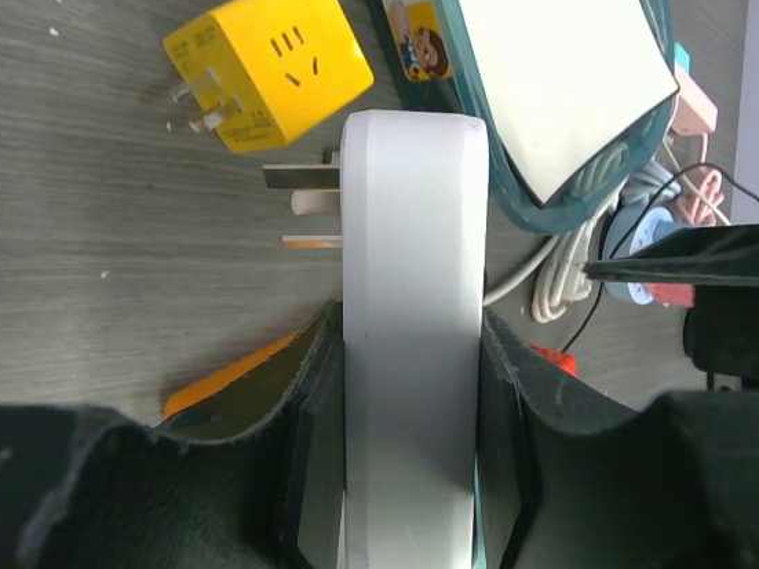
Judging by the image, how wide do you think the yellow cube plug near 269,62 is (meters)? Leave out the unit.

0.079

